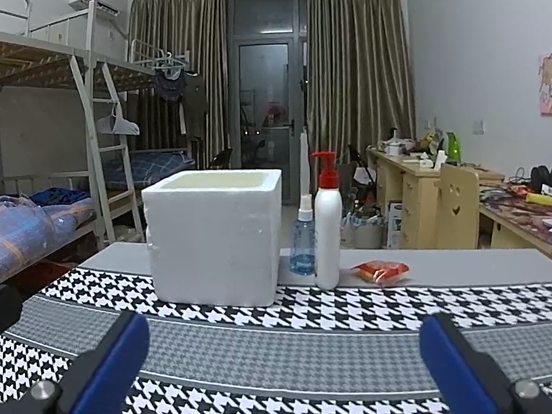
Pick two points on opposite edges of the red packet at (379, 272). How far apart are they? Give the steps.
Real size ≈ 9.1 cm
Endpoints: (350, 271), (407, 274)
Size in the image = sqrt((407 - 350)^2 + (274 - 271)^2) = 57 px
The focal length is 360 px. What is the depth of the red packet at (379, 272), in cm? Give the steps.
Distance = focal length * real size / size in the image = 360 * 9.1 / 57 = 57.5 cm
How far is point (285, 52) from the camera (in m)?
3.868
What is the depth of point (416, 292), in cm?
49.4
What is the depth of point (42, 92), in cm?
247.9
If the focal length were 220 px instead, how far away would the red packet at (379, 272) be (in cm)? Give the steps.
Distance = focal length * real size / size in the image = 220 * 9.1 / 57 = 35.1 cm
